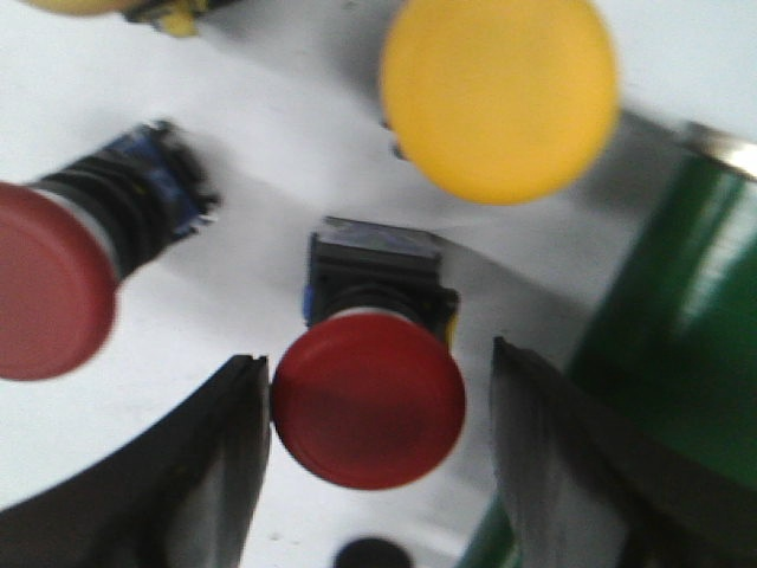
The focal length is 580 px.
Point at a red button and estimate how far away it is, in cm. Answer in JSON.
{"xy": [369, 395], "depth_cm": 11.2}
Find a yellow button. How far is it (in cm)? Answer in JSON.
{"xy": [500, 88], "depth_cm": 9.3}
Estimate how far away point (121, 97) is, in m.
0.165
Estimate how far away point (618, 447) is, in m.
0.079
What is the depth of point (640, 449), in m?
0.080
